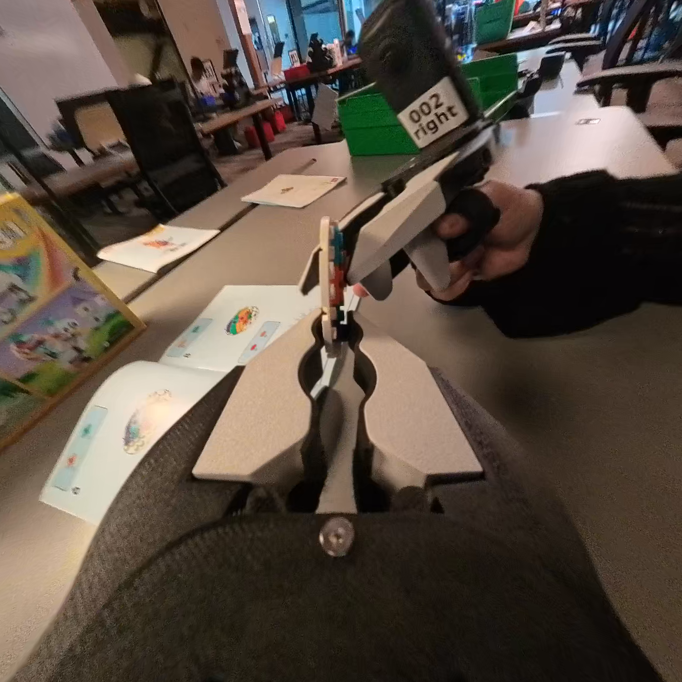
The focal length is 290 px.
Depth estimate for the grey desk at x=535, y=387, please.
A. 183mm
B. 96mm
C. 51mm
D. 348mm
A
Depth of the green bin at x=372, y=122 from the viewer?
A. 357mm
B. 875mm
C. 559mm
C
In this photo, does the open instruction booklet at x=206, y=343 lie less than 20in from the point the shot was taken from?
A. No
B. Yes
B
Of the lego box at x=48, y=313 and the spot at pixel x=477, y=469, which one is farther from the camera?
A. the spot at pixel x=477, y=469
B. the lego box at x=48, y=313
B
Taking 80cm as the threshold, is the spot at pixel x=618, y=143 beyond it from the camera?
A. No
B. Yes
A
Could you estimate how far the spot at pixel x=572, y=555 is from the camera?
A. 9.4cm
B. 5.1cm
B
